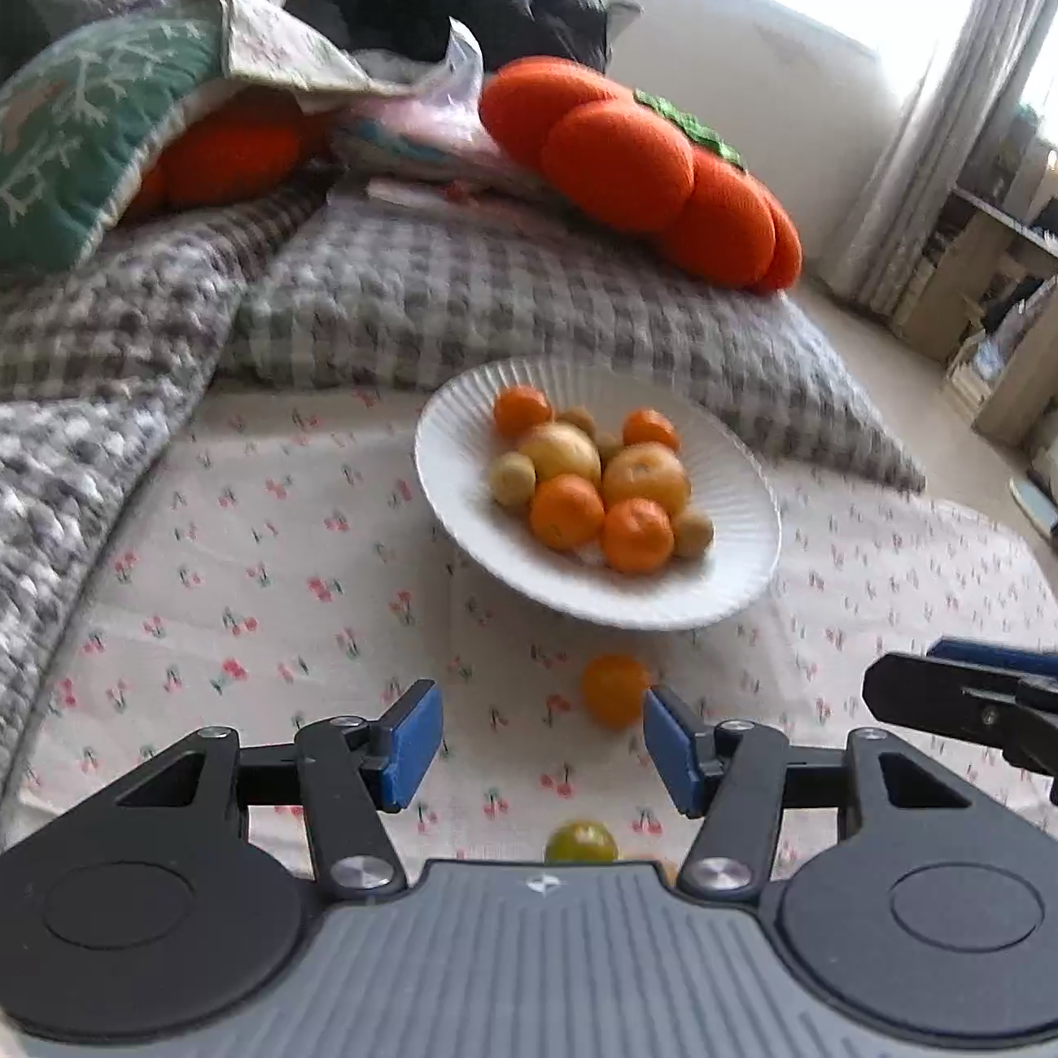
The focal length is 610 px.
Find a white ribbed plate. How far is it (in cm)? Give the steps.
Location: (459, 442)
Endpoints: (415, 441), (779, 548)
Apparent size = sqrt((779 - 415)^2 + (548 - 441)^2) = 379 px
Actual size ≈ 20.8 cm
Depth = focal length * actual size / apparent size = 610 * 20.8 / 379 = 33.5 cm
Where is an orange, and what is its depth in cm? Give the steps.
Location: (635, 534)
Endpoints: (637, 498), (637, 573)
Apparent size = 573 - 498 = 75 px
Actual size ≈ 3.8 cm
Depth = focal length * actual size / apparent size = 610 * 3.8 / 75 = 30.9 cm
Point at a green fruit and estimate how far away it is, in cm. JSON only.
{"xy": [576, 842], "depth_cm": 21.3}
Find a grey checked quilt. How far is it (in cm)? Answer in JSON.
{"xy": [378, 295], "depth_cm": 37.0}
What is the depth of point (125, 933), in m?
0.042
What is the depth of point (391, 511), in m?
0.331
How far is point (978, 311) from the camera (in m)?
1.739
